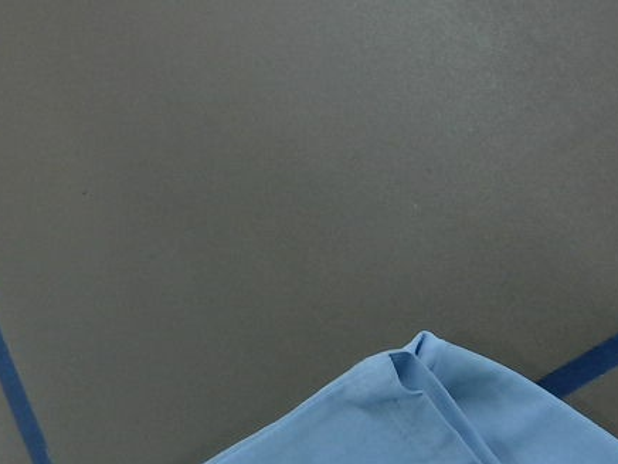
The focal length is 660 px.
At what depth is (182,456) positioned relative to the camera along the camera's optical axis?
283mm

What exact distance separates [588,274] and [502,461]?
78 millimetres

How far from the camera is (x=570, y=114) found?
259mm

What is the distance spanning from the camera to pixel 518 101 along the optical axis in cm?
26.7

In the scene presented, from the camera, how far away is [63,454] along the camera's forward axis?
30.2 cm

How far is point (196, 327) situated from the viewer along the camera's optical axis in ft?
0.96

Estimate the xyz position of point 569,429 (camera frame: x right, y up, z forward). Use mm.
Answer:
(95, -72, 229)

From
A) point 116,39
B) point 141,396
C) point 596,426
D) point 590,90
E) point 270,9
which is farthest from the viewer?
point 116,39

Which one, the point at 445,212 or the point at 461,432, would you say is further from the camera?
the point at 445,212

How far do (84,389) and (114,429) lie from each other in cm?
2.4

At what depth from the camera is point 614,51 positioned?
259mm

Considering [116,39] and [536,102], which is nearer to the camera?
[536,102]

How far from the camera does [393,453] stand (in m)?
0.25

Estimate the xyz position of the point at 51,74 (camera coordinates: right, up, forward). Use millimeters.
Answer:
(-131, 80, 351)

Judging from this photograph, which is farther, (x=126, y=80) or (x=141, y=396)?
(x=126, y=80)

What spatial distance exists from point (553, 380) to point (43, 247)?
244 mm

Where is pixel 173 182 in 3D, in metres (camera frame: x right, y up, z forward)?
(-0.063, 0.023, 0.313)

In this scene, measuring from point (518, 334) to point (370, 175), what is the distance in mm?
91

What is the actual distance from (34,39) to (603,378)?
321 millimetres

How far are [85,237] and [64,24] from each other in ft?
0.38

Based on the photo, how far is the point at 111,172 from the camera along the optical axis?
0.33 metres

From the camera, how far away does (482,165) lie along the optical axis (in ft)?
0.87

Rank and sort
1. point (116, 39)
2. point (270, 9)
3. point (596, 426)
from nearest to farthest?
point (596, 426) < point (270, 9) < point (116, 39)
